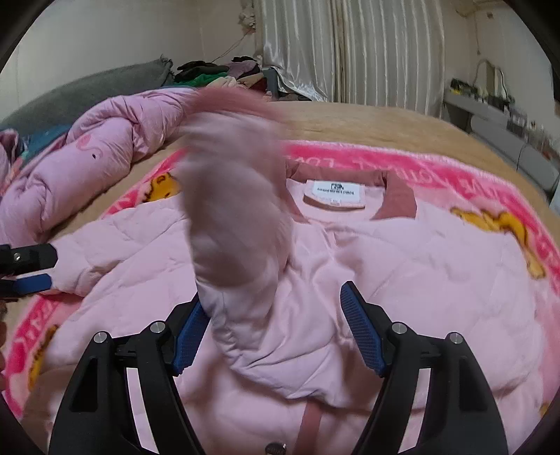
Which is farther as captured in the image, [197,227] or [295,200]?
[295,200]

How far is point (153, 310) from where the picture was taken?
0.173m

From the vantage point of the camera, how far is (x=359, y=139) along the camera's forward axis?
0.568m

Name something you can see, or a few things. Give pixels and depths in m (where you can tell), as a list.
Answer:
- crumpled lilac-pink duvet [105,140]: 0.460 m
- pale pink quilted padded jacket [368,266]
- tan bedsheet [368,123]: 0.737 m
- rose ribbed cuff [234,102]

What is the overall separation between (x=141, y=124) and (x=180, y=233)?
61.0 centimetres

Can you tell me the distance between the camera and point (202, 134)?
0.074 m

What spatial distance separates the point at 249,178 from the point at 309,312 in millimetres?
91

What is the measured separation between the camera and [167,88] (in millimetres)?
729

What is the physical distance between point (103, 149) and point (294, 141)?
573 millimetres

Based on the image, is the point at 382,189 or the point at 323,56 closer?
the point at 382,189

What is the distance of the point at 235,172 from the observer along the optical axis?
8.3 centimetres

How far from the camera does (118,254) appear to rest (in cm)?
22.7

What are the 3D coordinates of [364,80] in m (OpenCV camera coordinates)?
(0.938, -1.636, 1.796)

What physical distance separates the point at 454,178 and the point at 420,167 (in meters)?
0.090

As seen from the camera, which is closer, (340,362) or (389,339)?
(389,339)

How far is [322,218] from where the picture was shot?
10.60 inches

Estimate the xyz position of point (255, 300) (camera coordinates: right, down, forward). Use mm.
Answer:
(-12, 36, 105)

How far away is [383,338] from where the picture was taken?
69mm
